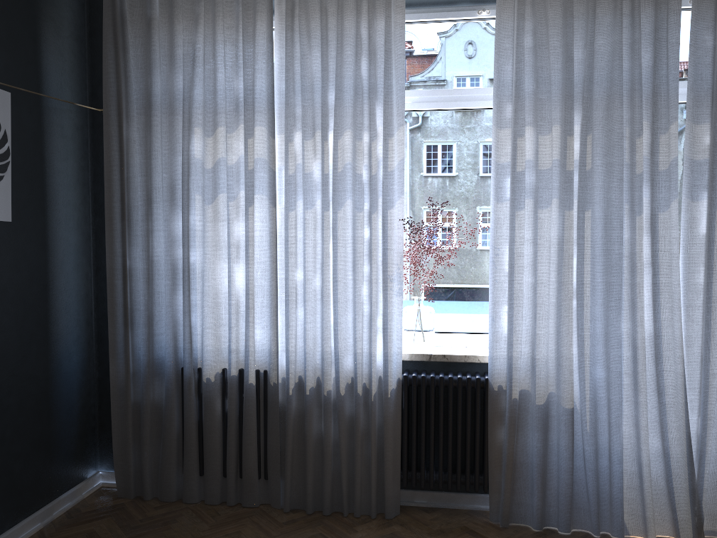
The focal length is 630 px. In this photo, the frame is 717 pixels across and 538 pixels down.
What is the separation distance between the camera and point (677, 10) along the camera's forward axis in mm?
2942

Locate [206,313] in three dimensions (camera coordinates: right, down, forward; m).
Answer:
(-0.81, 0.23, 3.33)

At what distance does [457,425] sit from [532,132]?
1.50 meters

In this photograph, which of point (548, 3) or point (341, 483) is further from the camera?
point (341, 483)

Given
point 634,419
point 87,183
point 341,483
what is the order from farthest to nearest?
point 87,183 > point 341,483 > point 634,419

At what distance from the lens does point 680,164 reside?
131 inches

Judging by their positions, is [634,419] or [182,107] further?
[182,107]

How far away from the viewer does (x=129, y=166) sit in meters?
3.41

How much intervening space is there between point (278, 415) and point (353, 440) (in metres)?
0.42

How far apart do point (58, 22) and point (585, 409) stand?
3.31 m

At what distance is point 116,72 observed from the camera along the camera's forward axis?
3.35 m

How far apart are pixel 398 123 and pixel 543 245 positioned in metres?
0.93

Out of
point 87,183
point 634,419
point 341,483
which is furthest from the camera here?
point 87,183

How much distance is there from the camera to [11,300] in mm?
2961

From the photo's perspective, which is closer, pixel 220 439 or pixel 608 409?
pixel 608 409

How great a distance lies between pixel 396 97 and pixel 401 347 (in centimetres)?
126

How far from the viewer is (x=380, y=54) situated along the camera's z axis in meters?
3.18

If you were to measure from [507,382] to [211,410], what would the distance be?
156cm

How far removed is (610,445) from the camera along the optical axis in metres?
3.01

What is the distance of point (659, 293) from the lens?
294 cm

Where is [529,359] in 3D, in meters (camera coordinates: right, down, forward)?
(0.85, 0.45, 3.11)

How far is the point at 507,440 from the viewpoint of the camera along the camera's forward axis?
310cm

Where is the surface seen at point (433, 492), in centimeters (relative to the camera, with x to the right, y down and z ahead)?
(40, 121, 338)
